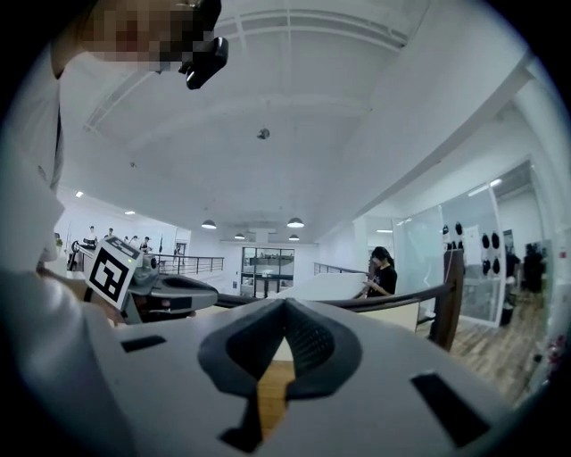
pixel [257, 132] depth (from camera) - 226.6 cm.
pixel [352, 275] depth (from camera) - 207.8 cm.
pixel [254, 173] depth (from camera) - 355.9 cm.
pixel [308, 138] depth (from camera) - 242.9 cm.
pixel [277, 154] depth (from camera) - 290.6 cm.
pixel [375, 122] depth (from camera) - 149.2 cm.
